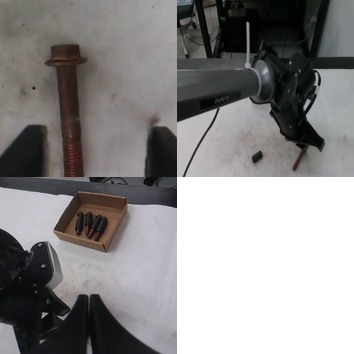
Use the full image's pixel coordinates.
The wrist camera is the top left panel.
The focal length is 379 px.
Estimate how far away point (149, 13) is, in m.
0.193
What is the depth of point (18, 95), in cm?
17.7
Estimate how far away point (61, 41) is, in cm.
18.2
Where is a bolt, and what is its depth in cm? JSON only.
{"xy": [66, 118], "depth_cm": 17.3}
